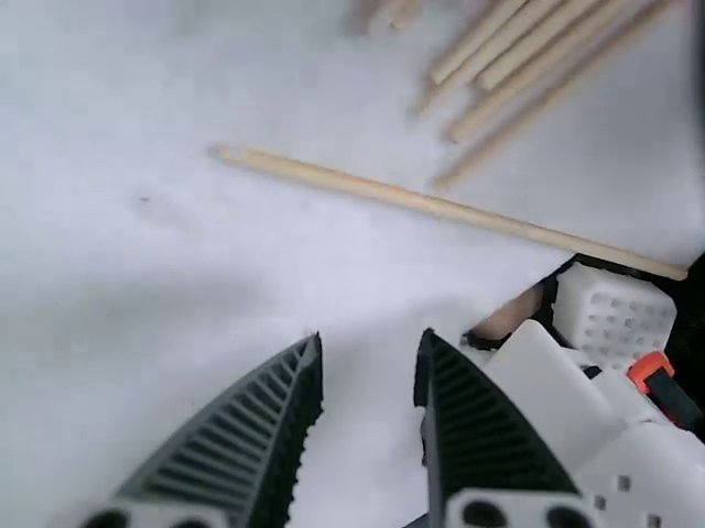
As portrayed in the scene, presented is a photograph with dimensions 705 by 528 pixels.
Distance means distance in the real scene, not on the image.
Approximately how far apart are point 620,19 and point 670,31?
25 mm

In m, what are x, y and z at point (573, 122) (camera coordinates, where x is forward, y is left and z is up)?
(0.164, -0.075, 0.044)

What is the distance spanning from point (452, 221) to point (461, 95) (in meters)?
0.044

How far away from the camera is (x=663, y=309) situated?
0.201 m

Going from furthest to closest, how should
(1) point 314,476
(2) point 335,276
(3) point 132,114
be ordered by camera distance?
(1) point 314,476
(2) point 335,276
(3) point 132,114

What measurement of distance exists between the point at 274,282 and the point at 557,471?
101mm

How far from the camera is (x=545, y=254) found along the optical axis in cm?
19.7

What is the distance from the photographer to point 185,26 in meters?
0.112

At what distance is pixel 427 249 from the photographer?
17.6 cm

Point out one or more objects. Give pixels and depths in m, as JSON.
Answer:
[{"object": "single stray chopstick", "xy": [441, 205], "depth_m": 0.163}]

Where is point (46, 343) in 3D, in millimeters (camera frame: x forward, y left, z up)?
(148, 87, -25)

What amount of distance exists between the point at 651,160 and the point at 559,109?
5.6 cm

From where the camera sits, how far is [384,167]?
0.150m

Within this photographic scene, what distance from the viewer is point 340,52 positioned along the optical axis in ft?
0.415

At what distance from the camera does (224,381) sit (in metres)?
0.181

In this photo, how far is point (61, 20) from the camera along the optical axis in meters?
0.105

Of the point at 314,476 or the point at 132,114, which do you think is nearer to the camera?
the point at 132,114

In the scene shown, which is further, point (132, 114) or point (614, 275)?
point (614, 275)
